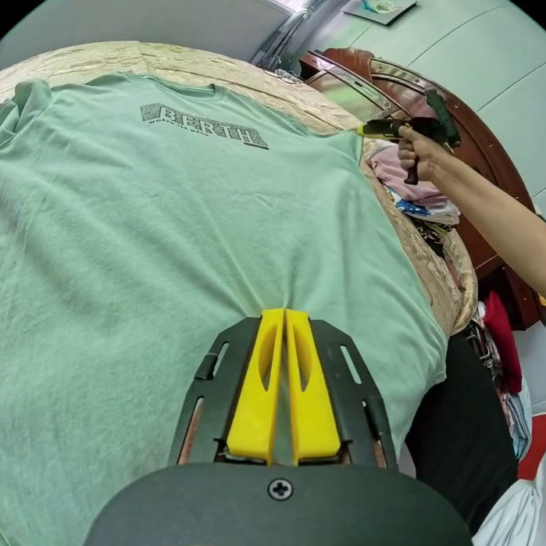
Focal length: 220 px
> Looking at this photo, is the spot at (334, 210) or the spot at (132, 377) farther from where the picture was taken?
the spot at (334, 210)
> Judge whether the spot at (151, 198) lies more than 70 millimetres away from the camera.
yes
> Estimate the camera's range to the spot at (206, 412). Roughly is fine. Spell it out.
sixty-three millimetres
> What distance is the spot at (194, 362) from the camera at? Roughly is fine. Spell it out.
one hundred seventeen millimetres
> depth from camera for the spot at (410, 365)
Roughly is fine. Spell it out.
two hundred twenty-four millimetres
